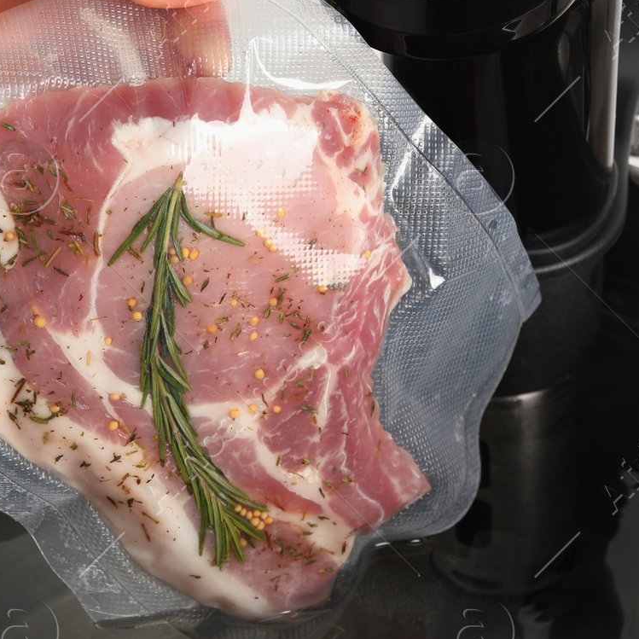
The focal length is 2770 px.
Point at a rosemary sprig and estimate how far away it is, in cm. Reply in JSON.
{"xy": [172, 379], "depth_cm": 78.1}
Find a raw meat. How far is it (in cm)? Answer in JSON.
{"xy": [231, 335], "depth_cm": 77.5}
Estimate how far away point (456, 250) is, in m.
0.78
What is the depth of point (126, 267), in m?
0.77
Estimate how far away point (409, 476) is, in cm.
82.4
